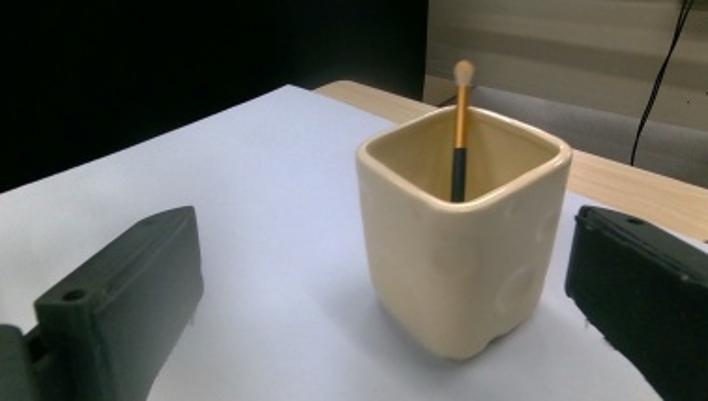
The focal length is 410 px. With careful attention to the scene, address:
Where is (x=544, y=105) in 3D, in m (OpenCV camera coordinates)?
(0.724, -0.361, 1.552)

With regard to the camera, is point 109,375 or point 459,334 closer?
point 109,375

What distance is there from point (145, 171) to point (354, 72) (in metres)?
0.786

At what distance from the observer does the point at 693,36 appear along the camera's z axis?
103.3 centimetres

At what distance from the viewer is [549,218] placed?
0.191 m

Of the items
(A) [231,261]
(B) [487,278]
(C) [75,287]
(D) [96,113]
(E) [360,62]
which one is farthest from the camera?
(E) [360,62]

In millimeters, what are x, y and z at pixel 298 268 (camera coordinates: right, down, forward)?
(-41, 50, 299)

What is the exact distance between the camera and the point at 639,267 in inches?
2.62

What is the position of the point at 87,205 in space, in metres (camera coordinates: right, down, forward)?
(-0.271, 0.005, 0.406)

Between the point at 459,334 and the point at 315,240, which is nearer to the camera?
the point at 459,334

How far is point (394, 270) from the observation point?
0.218 meters

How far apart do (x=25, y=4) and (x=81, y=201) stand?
1.308 feet

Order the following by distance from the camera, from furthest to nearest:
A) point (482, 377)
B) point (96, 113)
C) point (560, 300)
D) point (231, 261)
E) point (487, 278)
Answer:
point (96, 113) → point (231, 261) → point (560, 300) → point (482, 377) → point (487, 278)

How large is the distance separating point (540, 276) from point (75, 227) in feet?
1.296

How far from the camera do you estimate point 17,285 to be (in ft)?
1.046

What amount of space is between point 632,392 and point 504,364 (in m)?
0.059

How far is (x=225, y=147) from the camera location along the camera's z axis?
474 mm

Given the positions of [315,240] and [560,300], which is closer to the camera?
[560,300]

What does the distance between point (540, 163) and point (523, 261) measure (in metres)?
0.049

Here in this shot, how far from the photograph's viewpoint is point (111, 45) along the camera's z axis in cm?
68.3

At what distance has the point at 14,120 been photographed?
63.1 cm

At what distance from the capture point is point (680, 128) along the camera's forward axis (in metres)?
1.157

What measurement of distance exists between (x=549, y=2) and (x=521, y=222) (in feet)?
4.376
